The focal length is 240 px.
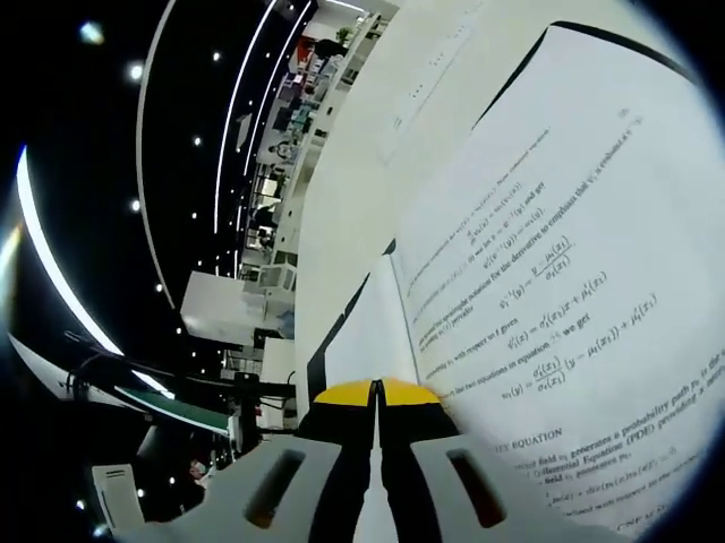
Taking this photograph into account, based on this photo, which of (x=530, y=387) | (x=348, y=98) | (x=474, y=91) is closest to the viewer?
(x=530, y=387)

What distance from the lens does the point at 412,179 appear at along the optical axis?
0.589 feet

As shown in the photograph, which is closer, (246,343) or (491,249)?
(491,249)

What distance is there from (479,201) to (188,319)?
4.898m

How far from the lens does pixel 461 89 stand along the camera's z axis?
131 mm

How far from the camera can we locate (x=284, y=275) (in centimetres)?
291.6

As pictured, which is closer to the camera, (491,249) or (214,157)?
(491,249)

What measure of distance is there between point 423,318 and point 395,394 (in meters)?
0.046

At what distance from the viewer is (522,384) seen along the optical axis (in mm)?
65

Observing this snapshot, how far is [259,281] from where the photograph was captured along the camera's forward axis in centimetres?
300.8

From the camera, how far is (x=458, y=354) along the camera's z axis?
0.318 ft

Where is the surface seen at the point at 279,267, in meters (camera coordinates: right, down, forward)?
(-1.163, -0.117, 2.831)

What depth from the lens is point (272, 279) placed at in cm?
297.6

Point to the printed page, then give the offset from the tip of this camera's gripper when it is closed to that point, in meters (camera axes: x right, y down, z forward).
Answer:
(532, 283), offset (0.051, -0.060, -0.056)

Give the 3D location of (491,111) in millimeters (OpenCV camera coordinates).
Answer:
(62, -87, 92)

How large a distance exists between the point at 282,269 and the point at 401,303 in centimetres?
293.7

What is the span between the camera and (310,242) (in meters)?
0.566

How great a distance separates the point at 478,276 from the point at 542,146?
0.062 meters
